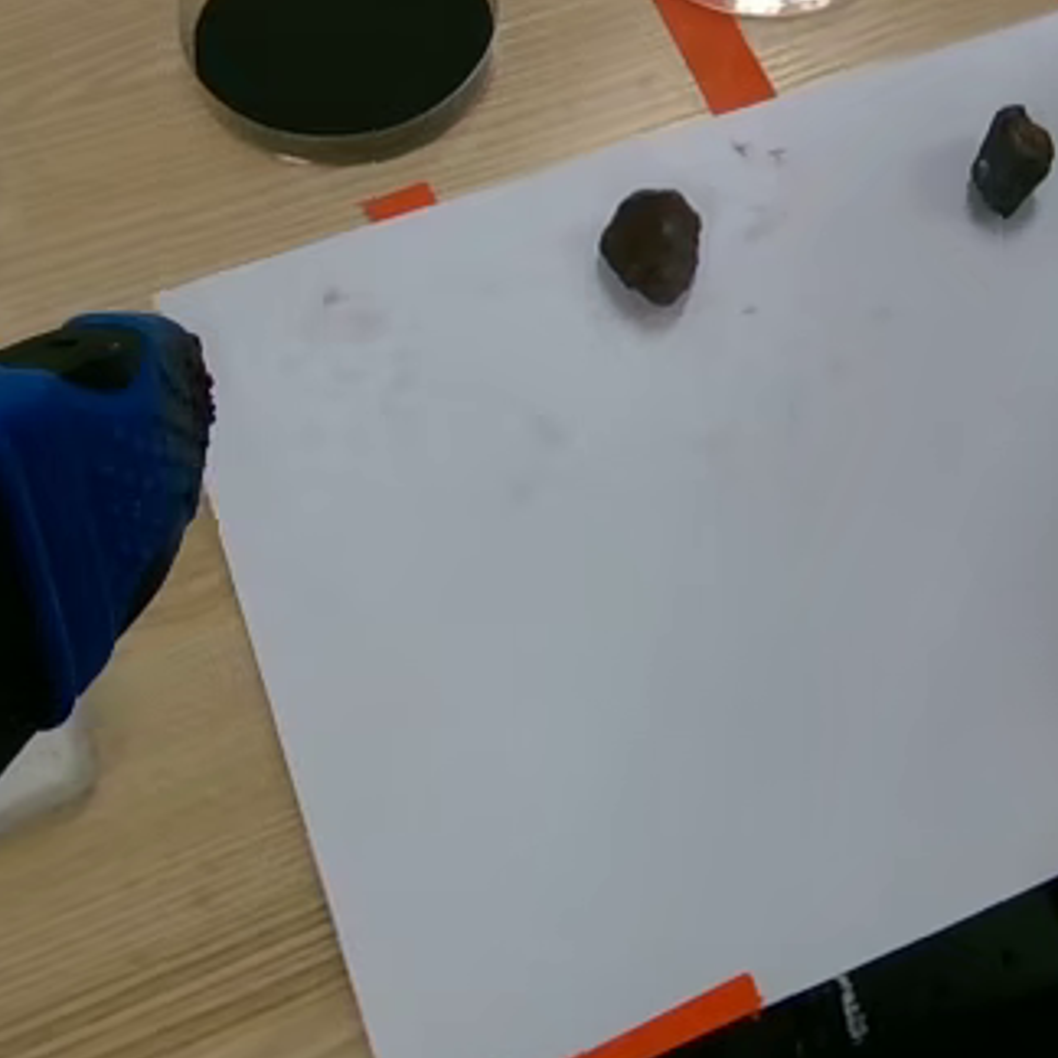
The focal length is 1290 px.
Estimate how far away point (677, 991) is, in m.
0.268
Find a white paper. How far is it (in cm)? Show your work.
Position in the image: (749, 631)
Edge pixels: (681, 128), (941, 926)
Span in the image = sqrt((941 - 681)^2 + (926 - 128)^2) = 839 px
True span ≈ 21.2 cm
Depth = focal length * true span / span in the image = 1290 * 21.2 / 839 = 32.6 cm
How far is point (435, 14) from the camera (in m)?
0.369
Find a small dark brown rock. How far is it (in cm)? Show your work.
Position in the image: (654, 233)
Edge pixels: (630, 286), (684, 197)
Span in the image = sqrt((684 - 630)^2 + (286 - 197)^2) = 104 px
True span ≈ 2.6 cm
Depth = focal length * true span / span in the image = 1290 * 2.6 / 104 = 32.2 cm
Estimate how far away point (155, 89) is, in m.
0.358
